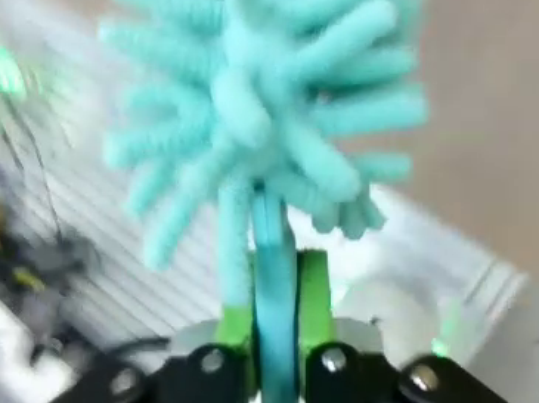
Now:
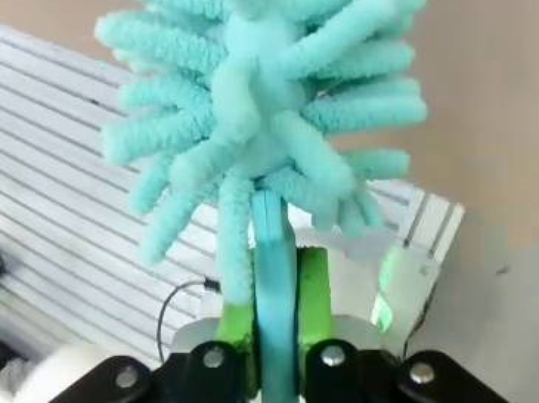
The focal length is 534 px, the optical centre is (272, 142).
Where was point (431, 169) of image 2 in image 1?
[504, 244]
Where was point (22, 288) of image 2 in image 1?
[114, 290]
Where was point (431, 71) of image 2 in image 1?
[516, 167]
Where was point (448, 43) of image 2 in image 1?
[532, 146]
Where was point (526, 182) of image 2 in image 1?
out of view
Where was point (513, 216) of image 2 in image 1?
out of view
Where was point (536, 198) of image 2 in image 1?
out of view
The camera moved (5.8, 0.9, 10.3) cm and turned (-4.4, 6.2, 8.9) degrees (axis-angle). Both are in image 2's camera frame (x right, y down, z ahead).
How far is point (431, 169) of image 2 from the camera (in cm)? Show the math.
In image 1: (504, 244)
Lens distortion: too large to triangulate
Depth: about 41.3 cm
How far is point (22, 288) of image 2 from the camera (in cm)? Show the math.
In image 1: (114, 290)
Lens distortion: too large to triangulate
Depth: about 72.1 cm
